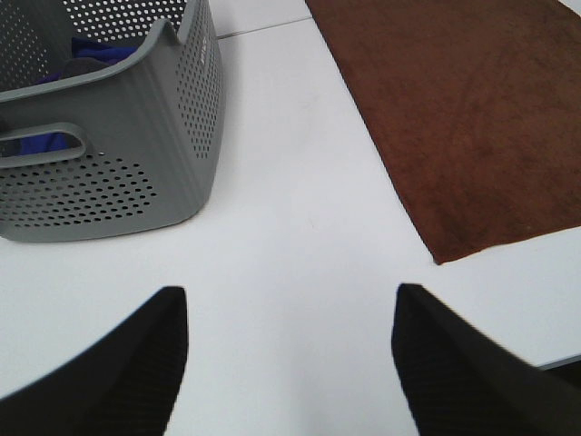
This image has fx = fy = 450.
In this photo, does the basket located at x=127, y=154 lie less than 0.63 meters from the point the shot was taken from? (Y/N)
Y
